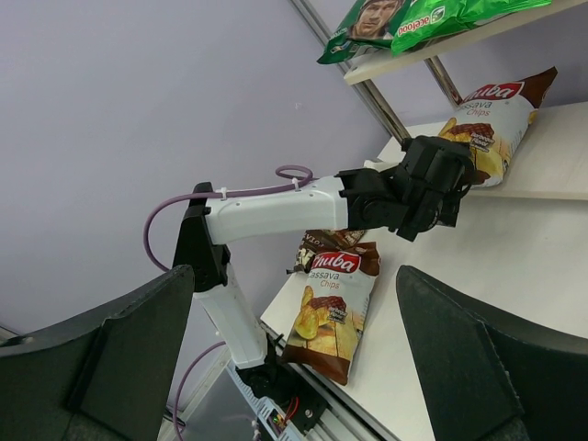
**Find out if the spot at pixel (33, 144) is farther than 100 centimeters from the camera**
No

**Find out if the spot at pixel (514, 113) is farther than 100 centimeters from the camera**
No

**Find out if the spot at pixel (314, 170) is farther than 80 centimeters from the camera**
Yes

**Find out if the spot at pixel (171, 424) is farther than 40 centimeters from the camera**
Yes

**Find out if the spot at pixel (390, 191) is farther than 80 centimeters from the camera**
No

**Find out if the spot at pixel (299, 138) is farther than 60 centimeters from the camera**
Yes

